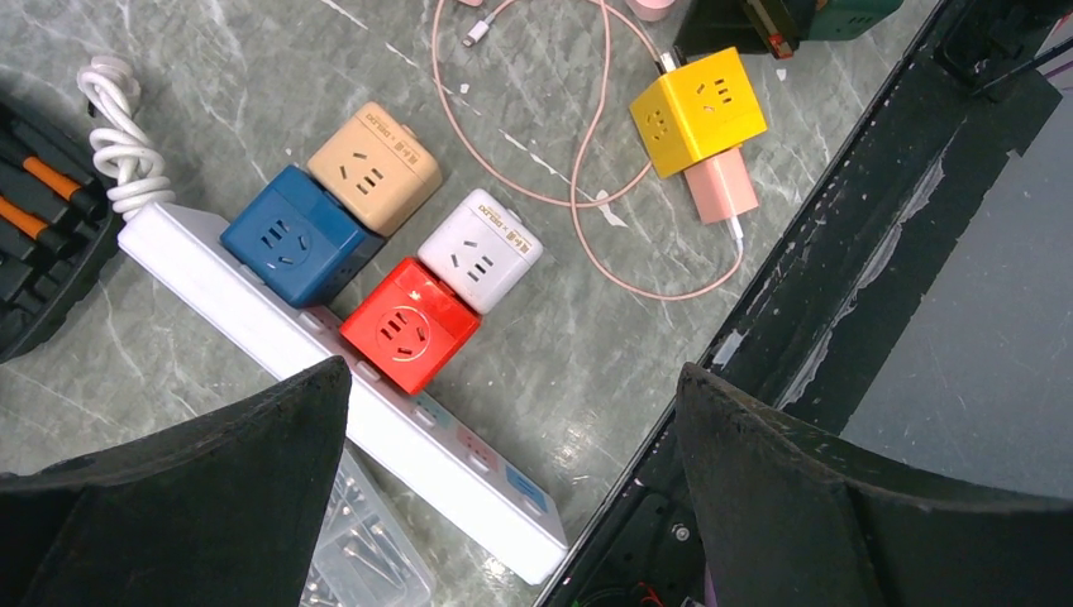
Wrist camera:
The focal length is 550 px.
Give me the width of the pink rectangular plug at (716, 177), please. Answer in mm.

38 millimeters.

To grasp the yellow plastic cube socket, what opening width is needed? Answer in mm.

75 millimeters.

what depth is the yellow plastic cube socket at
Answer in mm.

344 millimeters.

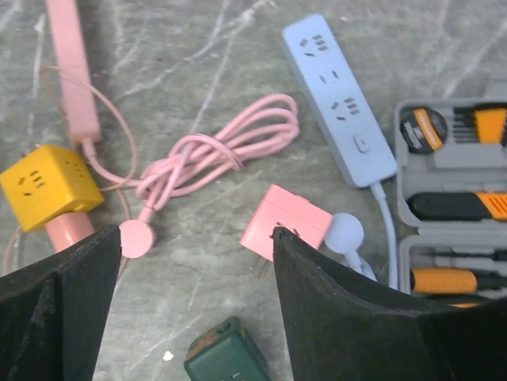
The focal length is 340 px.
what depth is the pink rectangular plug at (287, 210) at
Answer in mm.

289 millimeters.

